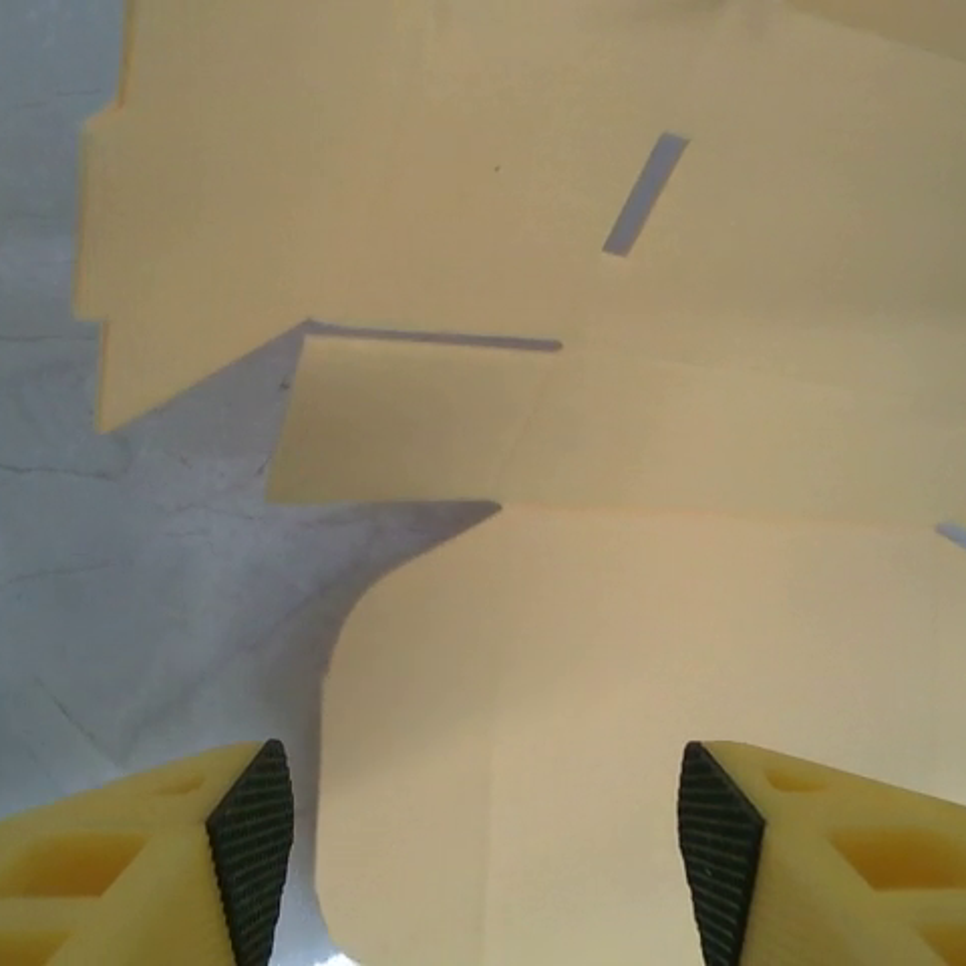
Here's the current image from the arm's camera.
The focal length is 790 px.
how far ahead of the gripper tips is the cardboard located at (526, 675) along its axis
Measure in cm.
~7.3 cm.

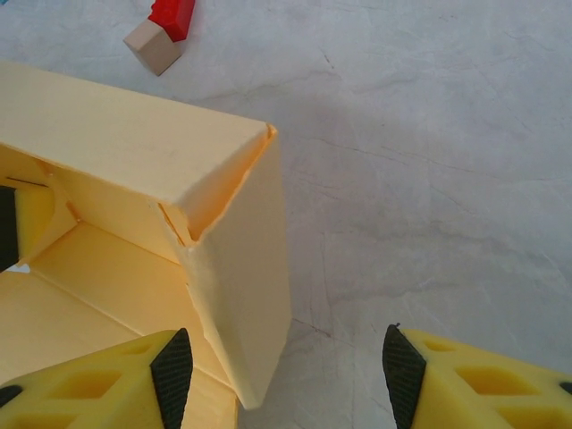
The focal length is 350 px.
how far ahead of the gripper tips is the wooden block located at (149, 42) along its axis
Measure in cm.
~26.3 cm.

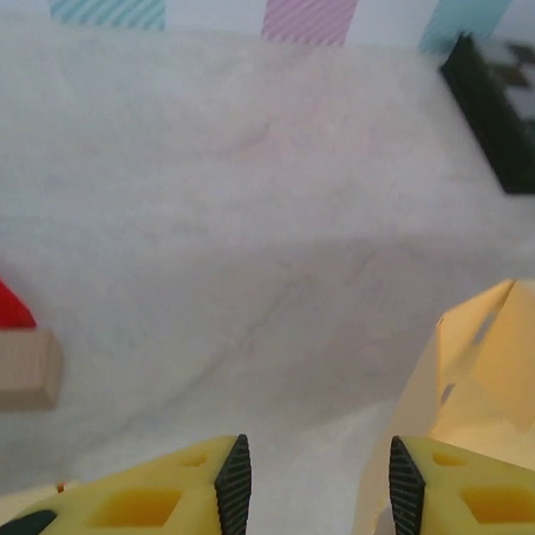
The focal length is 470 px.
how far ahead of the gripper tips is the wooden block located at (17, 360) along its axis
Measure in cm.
~10.4 cm.

